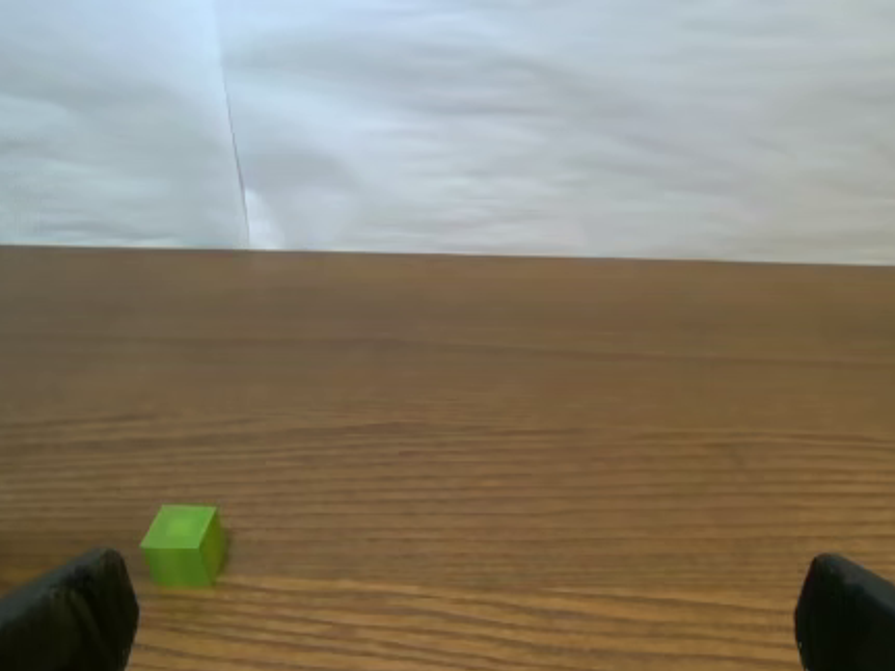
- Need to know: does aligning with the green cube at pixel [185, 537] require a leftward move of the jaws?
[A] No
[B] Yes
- B
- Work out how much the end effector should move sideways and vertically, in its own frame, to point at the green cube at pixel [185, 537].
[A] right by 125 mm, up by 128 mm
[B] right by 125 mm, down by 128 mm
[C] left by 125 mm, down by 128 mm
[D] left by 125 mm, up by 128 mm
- C
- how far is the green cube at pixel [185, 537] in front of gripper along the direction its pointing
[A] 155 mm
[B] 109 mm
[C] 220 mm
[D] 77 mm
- A
